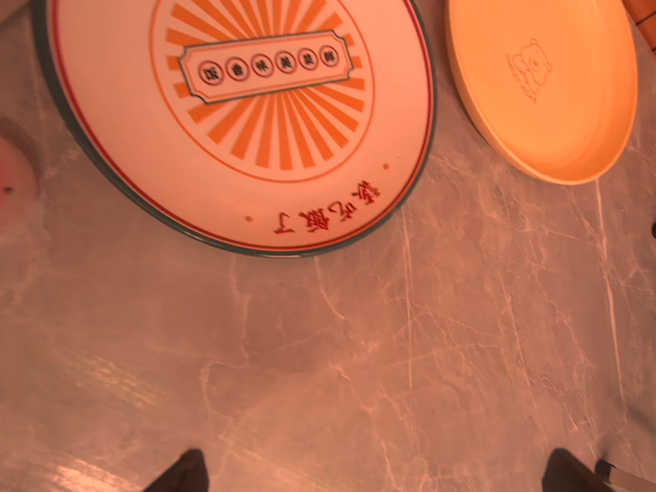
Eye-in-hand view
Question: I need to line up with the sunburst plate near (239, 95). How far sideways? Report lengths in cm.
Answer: For the sunburst plate near (239, 95): 7.5 centimetres to the left.

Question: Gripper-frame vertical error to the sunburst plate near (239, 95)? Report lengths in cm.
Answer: I'd say 8.3 centimetres up.

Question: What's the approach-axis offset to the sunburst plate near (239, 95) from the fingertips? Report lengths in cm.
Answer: 15.5 centimetres forward.

